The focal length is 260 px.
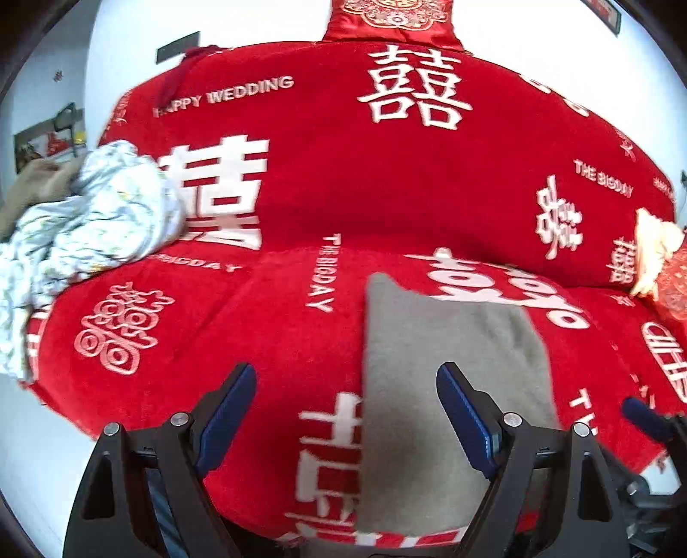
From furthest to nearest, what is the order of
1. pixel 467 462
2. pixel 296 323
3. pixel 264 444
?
1. pixel 296 323
2. pixel 264 444
3. pixel 467 462

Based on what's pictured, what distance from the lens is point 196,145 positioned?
0.54 meters

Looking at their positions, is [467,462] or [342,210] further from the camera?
[342,210]

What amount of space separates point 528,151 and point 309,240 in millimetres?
590

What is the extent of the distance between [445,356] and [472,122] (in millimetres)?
534

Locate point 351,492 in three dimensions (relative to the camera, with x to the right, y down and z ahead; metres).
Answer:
(0.005, 0.181, 0.192)

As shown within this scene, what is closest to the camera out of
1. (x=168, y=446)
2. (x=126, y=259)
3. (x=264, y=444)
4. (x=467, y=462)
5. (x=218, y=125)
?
(x=168, y=446)

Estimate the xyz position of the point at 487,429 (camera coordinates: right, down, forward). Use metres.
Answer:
(0.044, 0.043, 0.067)

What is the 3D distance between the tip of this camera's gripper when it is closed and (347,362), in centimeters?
16.4

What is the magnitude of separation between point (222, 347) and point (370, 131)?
507 mm

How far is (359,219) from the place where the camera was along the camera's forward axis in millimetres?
554

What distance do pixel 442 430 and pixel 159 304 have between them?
430 millimetres

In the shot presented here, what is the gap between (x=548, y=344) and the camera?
31.3 centimetres

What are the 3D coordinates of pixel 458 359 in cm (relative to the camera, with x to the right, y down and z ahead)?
(11.2, 6.5, 24.2)

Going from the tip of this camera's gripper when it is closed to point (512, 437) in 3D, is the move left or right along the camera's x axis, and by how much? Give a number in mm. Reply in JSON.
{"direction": "right", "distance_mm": 51}

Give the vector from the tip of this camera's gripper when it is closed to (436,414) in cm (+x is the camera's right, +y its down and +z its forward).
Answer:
(7.6, 6.7, 6.5)

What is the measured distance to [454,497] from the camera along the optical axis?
0.14 meters

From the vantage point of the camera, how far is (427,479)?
0.510 feet

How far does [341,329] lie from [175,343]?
23.4 centimetres

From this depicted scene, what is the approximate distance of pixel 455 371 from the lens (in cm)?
10.3

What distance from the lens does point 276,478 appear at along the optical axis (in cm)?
20.0

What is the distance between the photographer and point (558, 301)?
43.3 centimetres

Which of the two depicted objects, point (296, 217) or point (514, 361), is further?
point (296, 217)

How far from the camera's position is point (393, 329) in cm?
27.0

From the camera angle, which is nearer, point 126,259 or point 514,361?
point 514,361

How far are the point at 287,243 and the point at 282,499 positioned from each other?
1.727 ft

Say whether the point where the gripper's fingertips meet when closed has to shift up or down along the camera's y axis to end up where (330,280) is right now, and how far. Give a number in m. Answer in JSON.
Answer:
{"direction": "up", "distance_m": 0.057}
